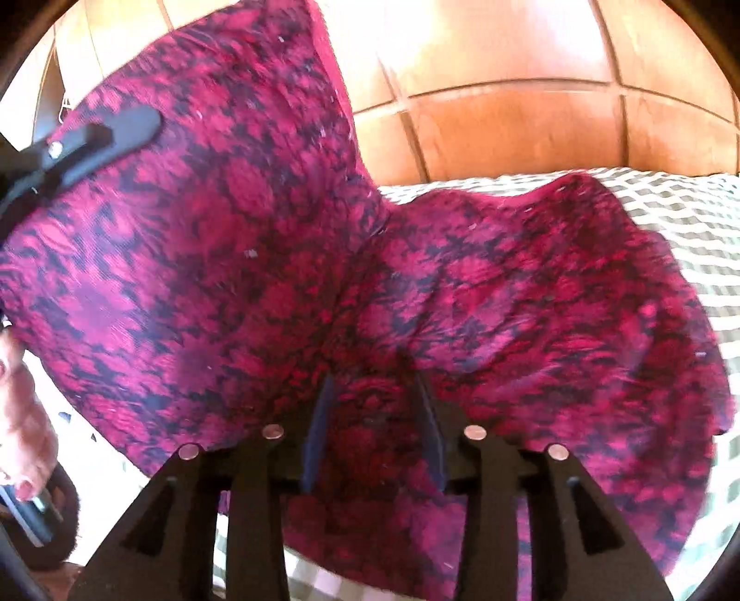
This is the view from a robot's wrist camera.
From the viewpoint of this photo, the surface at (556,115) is 33 cm away.
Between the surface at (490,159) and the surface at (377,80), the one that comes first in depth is the surface at (377,80).
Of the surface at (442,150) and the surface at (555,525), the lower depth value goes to the surface at (555,525).
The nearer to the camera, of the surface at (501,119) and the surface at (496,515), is the surface at (496,515).
